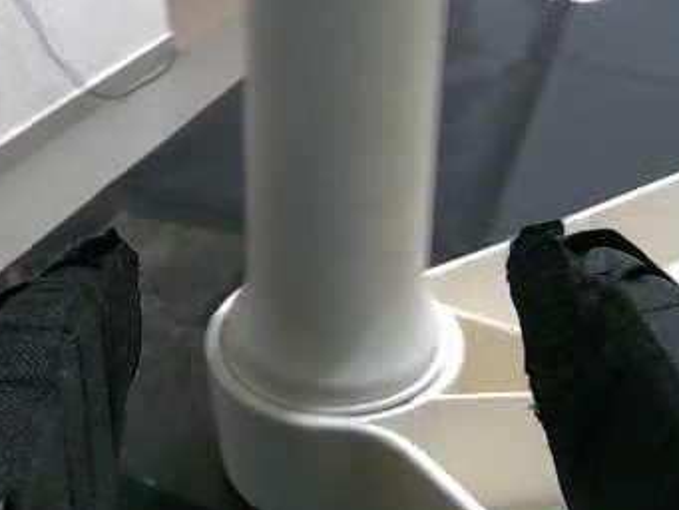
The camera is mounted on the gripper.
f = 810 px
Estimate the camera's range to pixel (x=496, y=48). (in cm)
43.6 centimeters from the camera.
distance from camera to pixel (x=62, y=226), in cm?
Maybe 27.9 centimeters.
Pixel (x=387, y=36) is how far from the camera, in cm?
It's about 12.4 centimeters away.
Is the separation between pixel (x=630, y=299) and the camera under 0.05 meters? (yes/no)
no
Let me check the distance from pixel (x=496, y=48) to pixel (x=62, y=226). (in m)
About 0.261 meters, straight-line.
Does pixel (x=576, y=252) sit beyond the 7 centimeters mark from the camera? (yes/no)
yes
